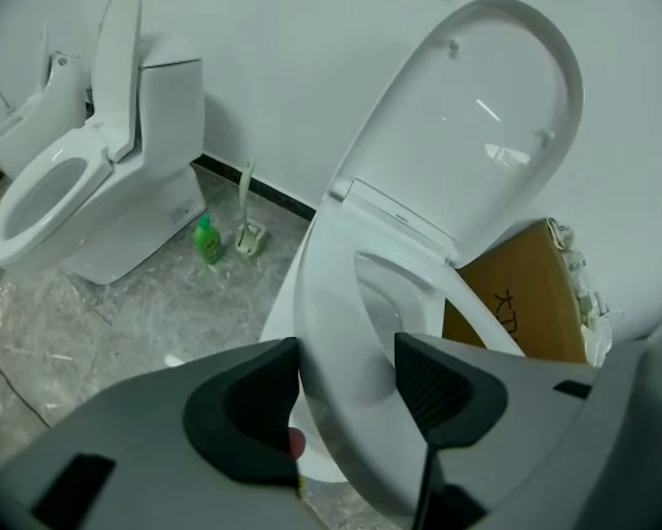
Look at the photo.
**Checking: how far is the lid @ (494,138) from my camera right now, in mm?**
249

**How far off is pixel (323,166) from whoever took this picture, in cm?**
63.8

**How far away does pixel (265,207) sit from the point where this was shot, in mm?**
853

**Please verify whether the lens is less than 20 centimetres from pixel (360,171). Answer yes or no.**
No

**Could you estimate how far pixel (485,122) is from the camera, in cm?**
23.7

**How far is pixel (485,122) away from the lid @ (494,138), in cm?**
3.6

